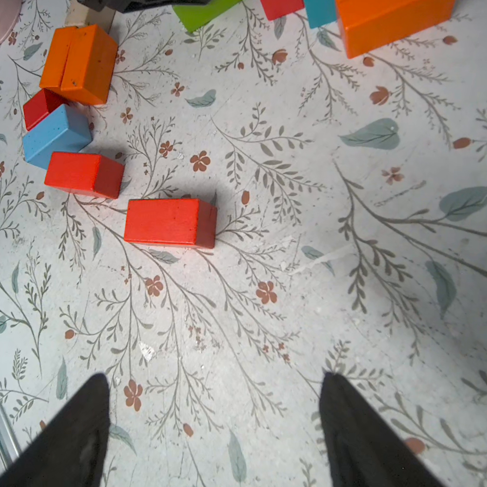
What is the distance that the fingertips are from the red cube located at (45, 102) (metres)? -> I'd put it at 0.297 metres.
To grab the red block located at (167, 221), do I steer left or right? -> For the red block located at (167, 221), it's left.
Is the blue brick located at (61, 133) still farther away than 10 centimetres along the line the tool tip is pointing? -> Yes.
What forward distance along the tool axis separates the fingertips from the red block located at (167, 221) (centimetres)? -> The red block located at (167, 221): 13.0 centimetres.
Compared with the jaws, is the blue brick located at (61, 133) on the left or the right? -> Left.
